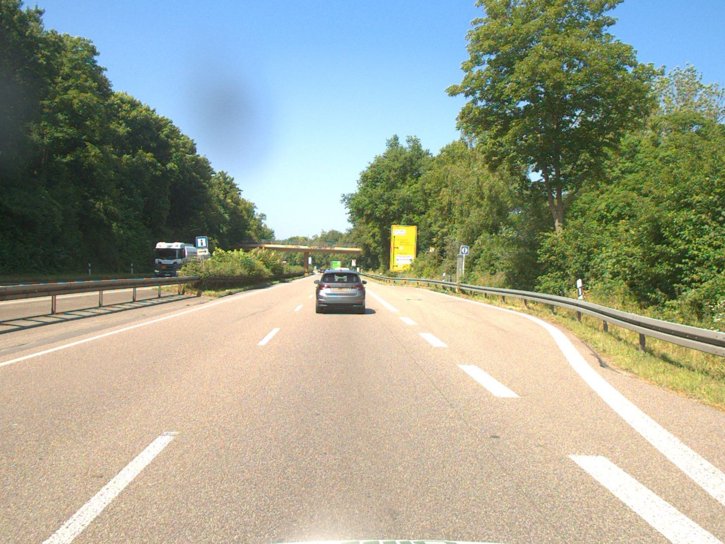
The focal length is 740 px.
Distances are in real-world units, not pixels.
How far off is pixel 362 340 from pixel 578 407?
7.88m

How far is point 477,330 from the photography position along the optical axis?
1861 centimetres

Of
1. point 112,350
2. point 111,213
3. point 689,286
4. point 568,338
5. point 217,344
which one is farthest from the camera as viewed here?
point 111,213

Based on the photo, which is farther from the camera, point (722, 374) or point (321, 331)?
point (321, 331)

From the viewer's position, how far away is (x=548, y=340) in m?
16.3

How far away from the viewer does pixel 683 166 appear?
1606 cm

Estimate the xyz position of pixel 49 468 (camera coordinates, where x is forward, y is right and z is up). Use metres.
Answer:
(5.67, -2.41, -1.44)

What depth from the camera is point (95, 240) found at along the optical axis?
72081mm

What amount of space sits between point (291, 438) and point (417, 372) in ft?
14.9

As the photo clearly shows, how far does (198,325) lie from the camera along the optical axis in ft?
62.6

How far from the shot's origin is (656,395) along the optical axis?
9288 mm

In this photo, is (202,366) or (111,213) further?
(111,213)

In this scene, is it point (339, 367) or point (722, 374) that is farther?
point (339, 367)

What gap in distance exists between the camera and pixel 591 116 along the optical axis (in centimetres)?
3250

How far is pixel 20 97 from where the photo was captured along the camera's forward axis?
164 ft

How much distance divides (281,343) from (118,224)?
5897 centimetres

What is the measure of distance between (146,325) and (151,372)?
861 centimetres

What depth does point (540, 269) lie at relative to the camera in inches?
1341

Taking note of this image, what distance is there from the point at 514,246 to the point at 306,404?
3026cm

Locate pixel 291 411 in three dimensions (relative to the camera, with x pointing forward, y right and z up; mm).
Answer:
(8009, -767, -1442)

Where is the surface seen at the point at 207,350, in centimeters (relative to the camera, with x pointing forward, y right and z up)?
(1370, -289, -139)

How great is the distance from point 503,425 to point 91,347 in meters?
9.22

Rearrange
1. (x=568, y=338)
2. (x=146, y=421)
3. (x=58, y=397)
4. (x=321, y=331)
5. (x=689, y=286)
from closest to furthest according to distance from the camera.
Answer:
(x=146, y=421) → (x=58, y=397) → (x=689, y=286) → (x=568, y=338) → (x=321, y=331)
